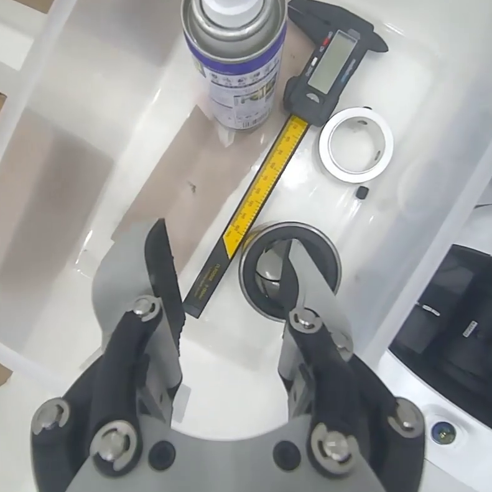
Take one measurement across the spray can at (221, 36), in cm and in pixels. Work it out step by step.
Actual size ~ 4.2 cm
Opposite edges: (184, 36), (285, 36)
Size in the image = 285 - 184 = 101 px
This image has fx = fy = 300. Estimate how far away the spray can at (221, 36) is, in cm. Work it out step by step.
Depth = focal length * actual size / size in the image = 300 * 4.2 / 101 = 12.5 cm
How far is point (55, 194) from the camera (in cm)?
17.6
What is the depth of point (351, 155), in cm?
20.5
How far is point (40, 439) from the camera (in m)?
0.07
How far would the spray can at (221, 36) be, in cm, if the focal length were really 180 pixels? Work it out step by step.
Depth = focal length * actual size / size in the image = 180 * 4.2 / 101 = 7.5 cm
